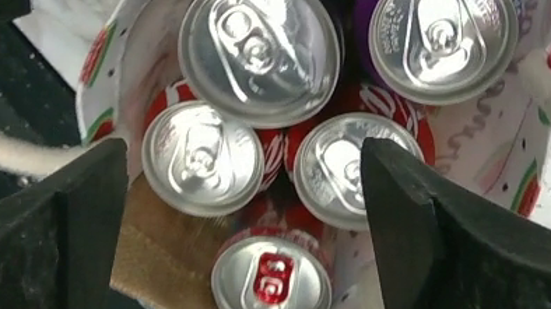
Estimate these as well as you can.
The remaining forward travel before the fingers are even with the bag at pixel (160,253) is 1.4 centimetres.
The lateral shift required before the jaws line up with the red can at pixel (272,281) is 0.8 centimetres to the right.
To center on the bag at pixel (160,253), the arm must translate left.
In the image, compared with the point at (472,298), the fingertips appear higher.
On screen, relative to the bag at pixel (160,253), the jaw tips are higher.
